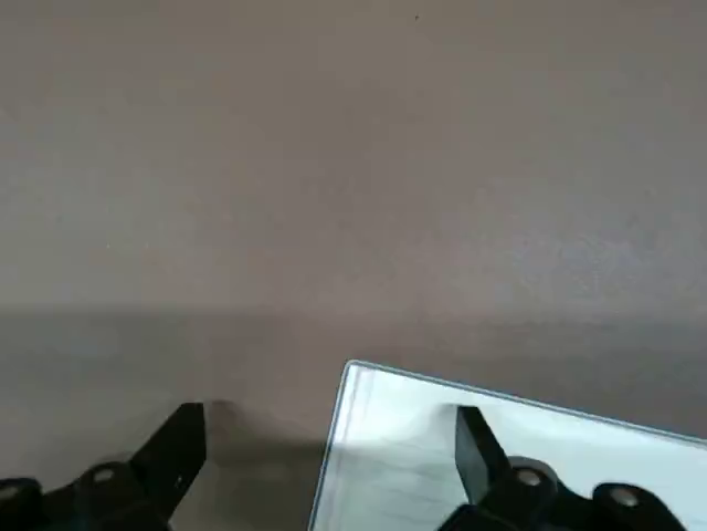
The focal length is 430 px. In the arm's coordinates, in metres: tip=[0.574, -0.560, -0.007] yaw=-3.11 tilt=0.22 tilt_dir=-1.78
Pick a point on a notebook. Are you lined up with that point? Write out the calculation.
Notebook: at (403, 443)
Going straight down, the gripper lands at: (332, 410)
Gap right in the image ≈ 0.025 m
Gap up in the image ≈ -0.008 m
Image right, in the arm's axes = (cos(yaw), sin(yaw)) = (cos(-3.11), sin(-3.11)) = (-1.000, -0.032)
Image up, in the arm's axes = (-sin(yaw), cos(yaw)) = (0.032, -1.000)
Move = gap right * image right + gap up * image up = 0.025 * (-1.000, -0.032) + (-0.008) * (0.032, -1.000) = (-0.025, 0.007) m
New position = tip + move = (0.574, -0.560) + (-0.025, 0.007) = (0.549, -0.553) m
Distance to move = sqrt((-0.025)^2 + 0.007^2) = 0.026 m
Lined up (within 0.02 m)? 0.026 >= 0.02, so no
